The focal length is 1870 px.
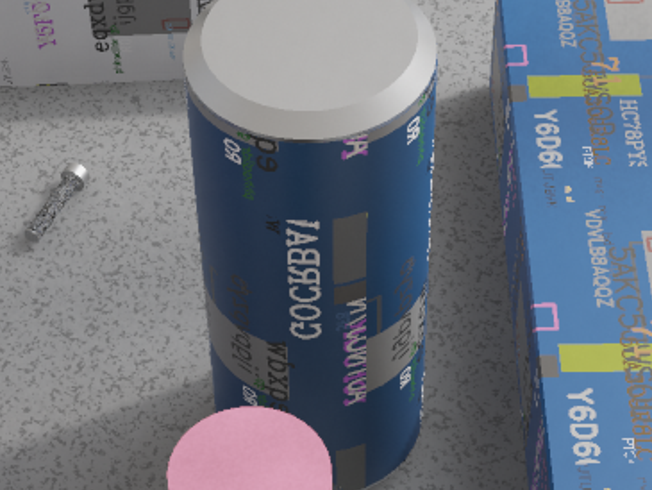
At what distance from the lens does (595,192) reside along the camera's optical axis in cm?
48.6

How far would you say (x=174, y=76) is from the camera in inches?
22.59

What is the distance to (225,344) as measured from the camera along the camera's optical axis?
0.438 metres

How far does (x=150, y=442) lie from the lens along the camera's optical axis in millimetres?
484

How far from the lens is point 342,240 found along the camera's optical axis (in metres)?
0.397

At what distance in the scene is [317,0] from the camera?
396 millimetres

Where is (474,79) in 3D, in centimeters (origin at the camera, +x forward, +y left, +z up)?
(57.4, -4.5, 5.0)

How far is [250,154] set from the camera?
0.381 m

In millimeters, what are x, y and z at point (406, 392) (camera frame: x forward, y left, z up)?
(453, -19, -36)

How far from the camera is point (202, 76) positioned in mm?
383

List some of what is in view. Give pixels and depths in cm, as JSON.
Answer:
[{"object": "can", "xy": [317, 204], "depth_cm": 38.8}]
